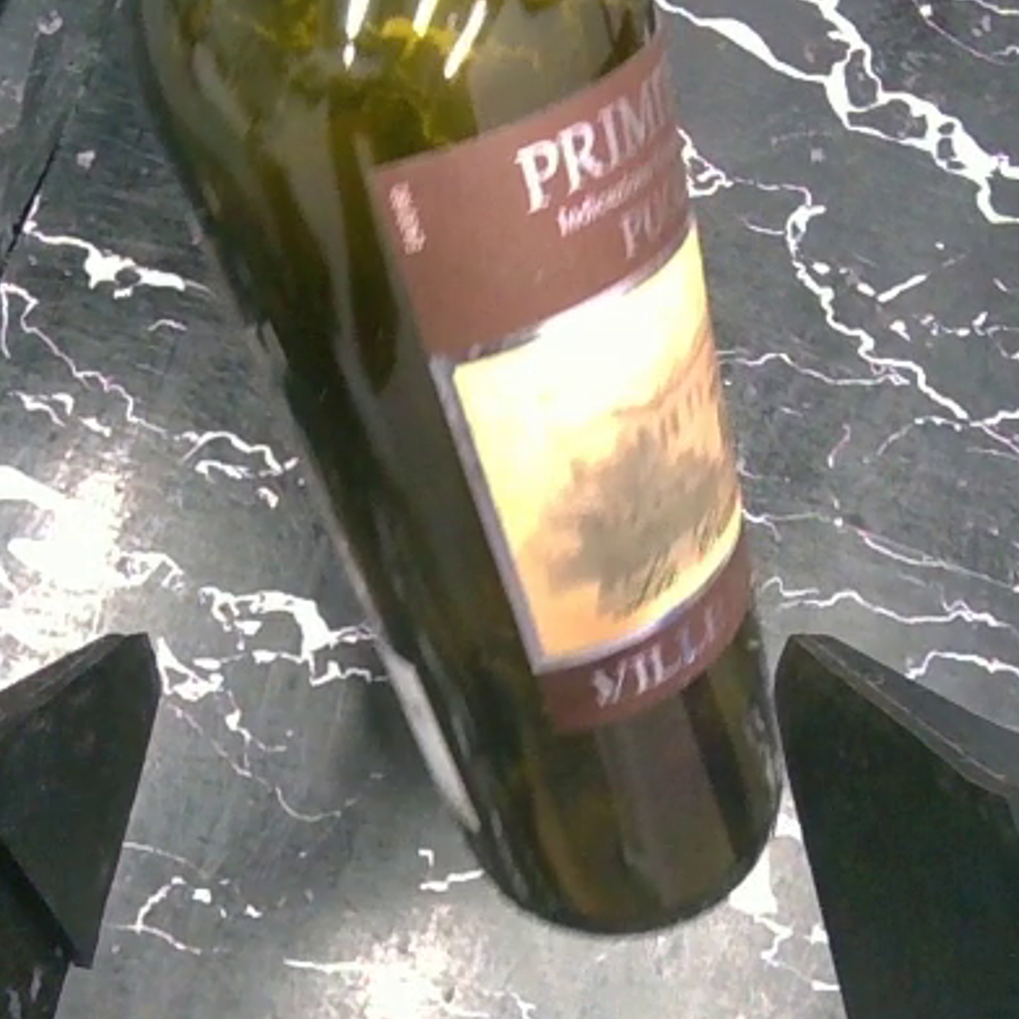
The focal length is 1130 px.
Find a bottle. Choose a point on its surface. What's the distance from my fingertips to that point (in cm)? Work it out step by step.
Where the fingertips would meet: at (463, 655), depth ≈ 14.9 cm
Bottle: at (404, 32), depth ≈ 13.7 cm
Ahead = object depth − fingertip depth = 13.7 − 14.9 = -1.2 cm
Right of the fingertips ≈ -0.7 cm
Down from the fingertips ≈ -7.7 cm
Distance = √(ahead² + right² + down²) = √((-1.2)² + (-0.7)² + (-7.7)²) = 7.8 cm
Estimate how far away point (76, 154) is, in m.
0.305
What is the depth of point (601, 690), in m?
0.188
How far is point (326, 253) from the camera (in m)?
0.148
